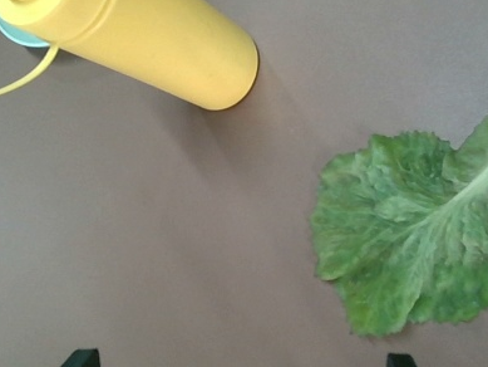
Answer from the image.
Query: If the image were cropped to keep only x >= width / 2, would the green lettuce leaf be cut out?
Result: no
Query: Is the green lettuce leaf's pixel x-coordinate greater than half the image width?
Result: yes
